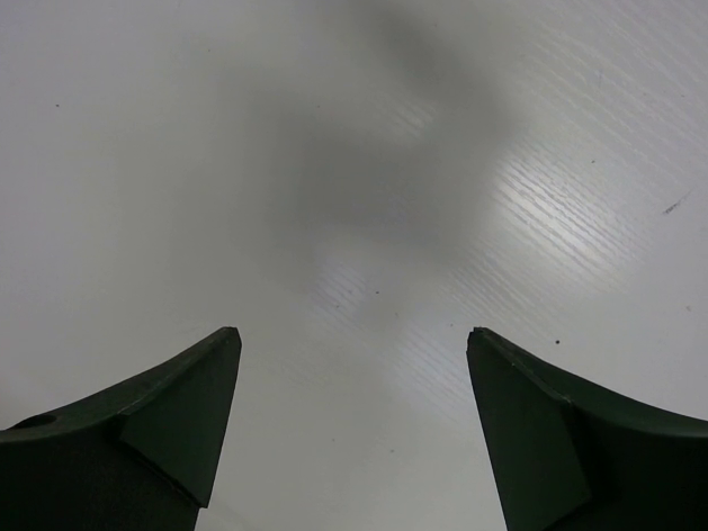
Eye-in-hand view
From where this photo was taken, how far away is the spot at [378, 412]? approx. 29.1 centimetres
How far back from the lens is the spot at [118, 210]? approx. 27.7 centimetres
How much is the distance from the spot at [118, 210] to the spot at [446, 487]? approx. 28.4 centimetres
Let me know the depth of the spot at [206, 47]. approx. 23.3 centimetres
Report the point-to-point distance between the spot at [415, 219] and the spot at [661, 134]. approx. 12.3 centimetres
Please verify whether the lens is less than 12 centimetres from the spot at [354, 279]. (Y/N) N
